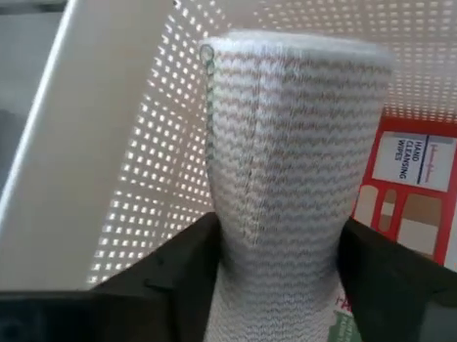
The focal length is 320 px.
Tell me the gap between the fingertips and the pale bandage roll. In inches, please. Roughly is fine. Write numbers in words.
two inches
